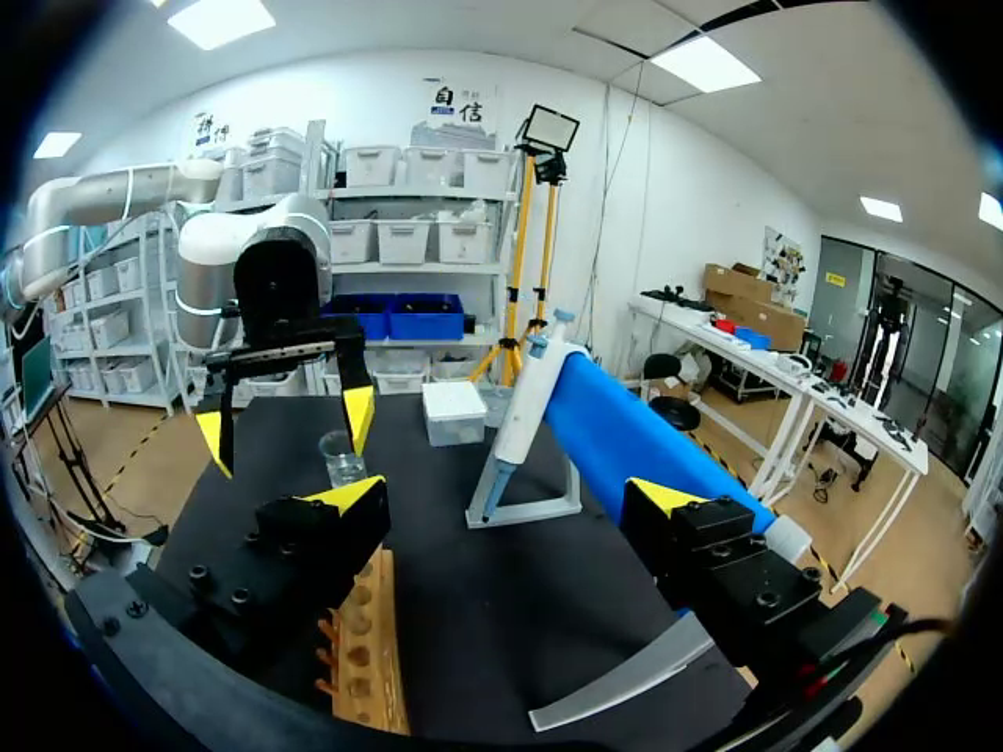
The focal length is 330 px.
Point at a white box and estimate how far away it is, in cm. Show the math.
Pixel: (456, 414)
Edges: (423, 412), (486, 412)
Span in the image = 486 - 423 = 63 px
True span ~ 10.9 cm
Distance = focal length * true span / span in the image = 330 * 10.9 / 63 = 57.1 cm
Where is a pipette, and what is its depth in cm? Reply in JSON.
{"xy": [513, 437], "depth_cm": 29.0}
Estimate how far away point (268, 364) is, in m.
0.21
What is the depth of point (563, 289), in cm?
250.3
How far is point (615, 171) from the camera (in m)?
2.25
